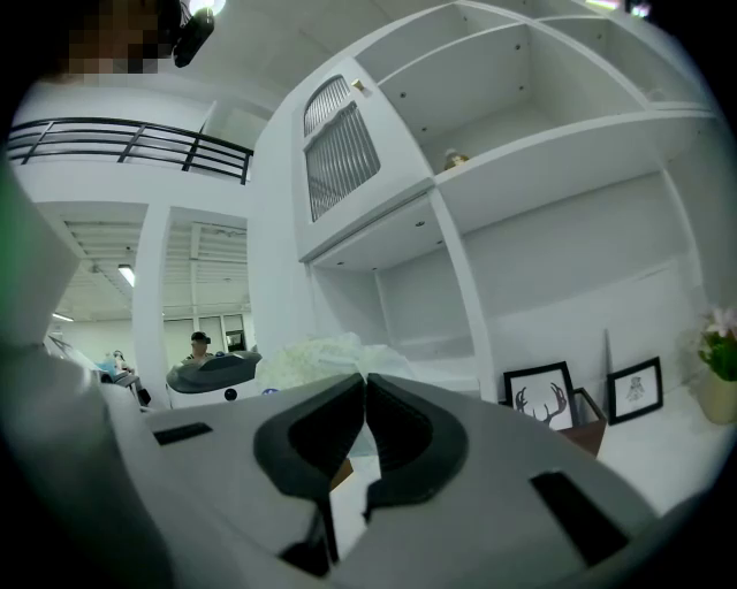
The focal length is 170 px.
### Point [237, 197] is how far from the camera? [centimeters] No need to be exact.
147 cm

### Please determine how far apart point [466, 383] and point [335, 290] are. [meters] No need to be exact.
0.30 m

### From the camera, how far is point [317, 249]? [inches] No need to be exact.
13 in

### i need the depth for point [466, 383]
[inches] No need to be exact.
7 in

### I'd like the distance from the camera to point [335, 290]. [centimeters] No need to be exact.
38 cm

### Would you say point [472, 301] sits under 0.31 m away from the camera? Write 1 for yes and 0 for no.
1

